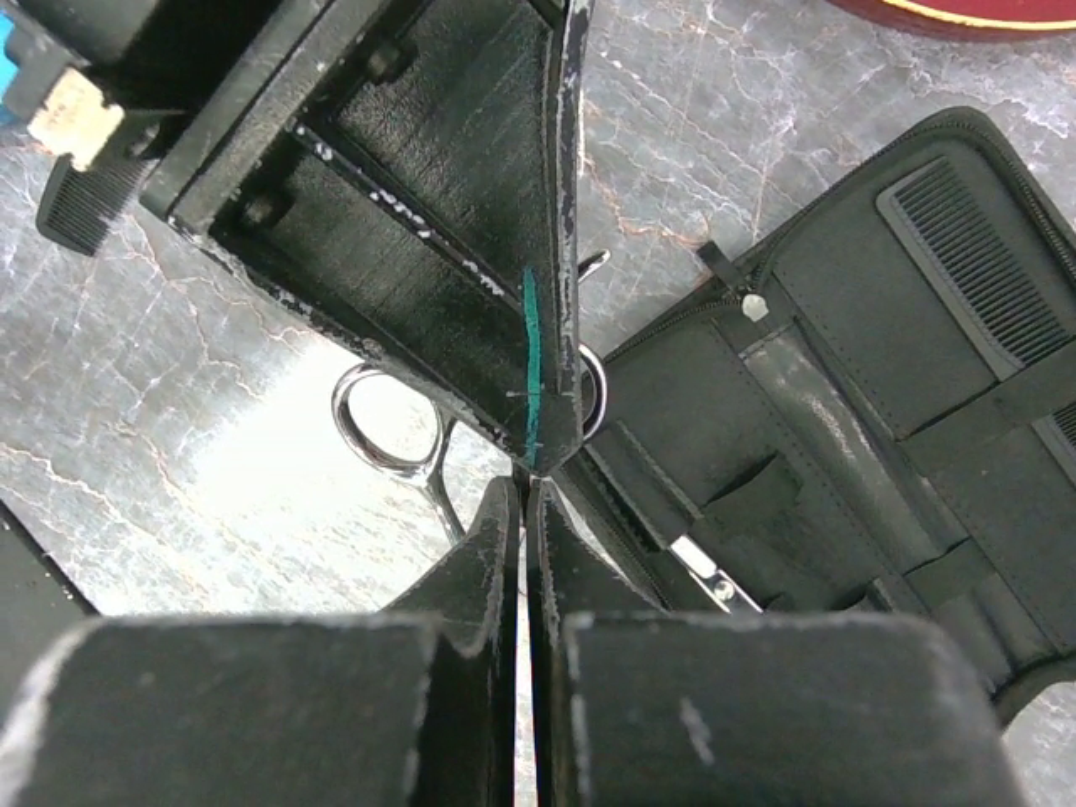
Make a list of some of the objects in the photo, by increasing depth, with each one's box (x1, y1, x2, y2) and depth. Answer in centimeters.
1. black comb: [879, 158, 1071, 367], 24.5 cm
2. black comb: [1054, 402, 1076, 451], 24.7 cm
3. black zippered case: [560, 109, 1076, 721], 27.0 cm
4. silver metal tool: [669, 535, 763, 614], 27.1 cm

